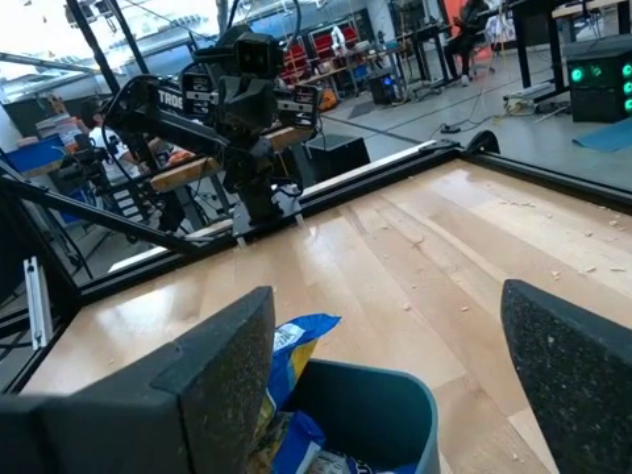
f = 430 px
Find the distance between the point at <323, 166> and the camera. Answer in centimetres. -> 226.7 centimetres
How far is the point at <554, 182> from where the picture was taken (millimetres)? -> 528 millimetres
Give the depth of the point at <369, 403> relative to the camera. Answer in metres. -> 0.246 metres
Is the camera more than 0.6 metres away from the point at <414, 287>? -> no
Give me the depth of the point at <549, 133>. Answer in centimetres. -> 282.9 centimetres
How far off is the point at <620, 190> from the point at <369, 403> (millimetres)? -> 391 millimetres
